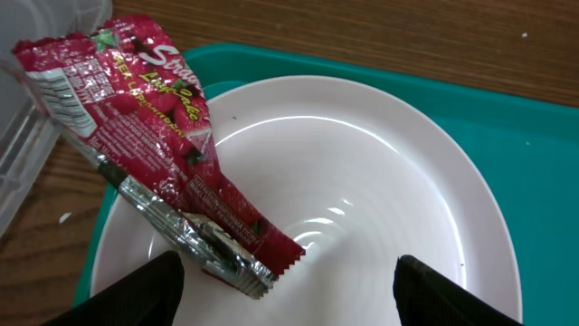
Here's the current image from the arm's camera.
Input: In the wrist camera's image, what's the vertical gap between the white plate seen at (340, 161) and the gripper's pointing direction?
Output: 0.4 cm up
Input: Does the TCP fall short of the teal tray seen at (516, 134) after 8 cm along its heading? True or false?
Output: true
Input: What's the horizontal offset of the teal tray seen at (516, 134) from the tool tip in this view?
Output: 14.4 cm to the right
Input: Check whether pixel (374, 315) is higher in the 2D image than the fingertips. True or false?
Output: false
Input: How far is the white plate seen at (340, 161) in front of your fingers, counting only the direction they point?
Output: 7.2 cm
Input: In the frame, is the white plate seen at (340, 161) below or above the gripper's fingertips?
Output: above
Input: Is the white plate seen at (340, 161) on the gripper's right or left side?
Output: right
